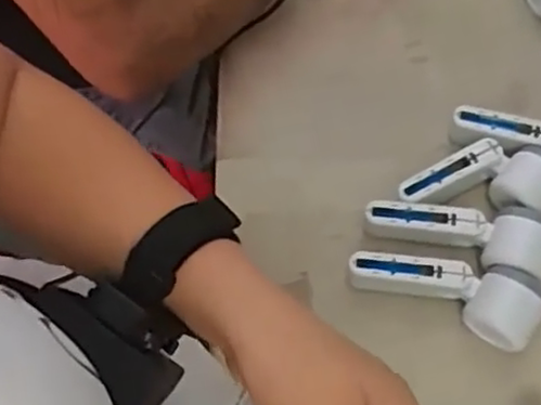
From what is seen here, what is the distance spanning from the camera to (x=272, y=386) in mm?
310

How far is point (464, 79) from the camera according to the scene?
2.312 feet

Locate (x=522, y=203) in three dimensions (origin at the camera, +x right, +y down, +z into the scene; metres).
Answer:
(0.217, 0.000, 0.614)

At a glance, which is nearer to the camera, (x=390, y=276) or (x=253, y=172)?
(x=390, y=276)

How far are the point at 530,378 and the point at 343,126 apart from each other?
287 millimetres

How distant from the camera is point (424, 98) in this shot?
0.701 metres

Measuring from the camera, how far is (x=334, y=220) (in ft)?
2.185

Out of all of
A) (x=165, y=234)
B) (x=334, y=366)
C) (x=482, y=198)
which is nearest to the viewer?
(x=334, y=366)

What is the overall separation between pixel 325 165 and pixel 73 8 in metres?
0.263

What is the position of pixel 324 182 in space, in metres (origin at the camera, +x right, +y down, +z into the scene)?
(0.051, -0.019, 0.684)

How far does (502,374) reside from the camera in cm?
61.0

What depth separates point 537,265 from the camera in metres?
0.603

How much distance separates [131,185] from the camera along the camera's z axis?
0.375m

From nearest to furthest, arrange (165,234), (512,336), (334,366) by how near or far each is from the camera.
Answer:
(334,366) → (165,234) → (512,336)

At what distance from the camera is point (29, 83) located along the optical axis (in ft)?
1.231

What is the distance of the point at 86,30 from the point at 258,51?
0.195 m

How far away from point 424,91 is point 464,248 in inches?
6.49

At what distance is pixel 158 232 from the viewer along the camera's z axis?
0.343m

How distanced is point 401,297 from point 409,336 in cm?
3.4

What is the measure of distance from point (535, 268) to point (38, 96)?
0.424 meters

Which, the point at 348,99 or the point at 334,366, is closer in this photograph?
the point at 334,366

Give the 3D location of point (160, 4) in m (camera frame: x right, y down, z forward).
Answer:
(-0.089, -0.161, 0.597)

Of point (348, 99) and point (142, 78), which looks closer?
point (142, 78)
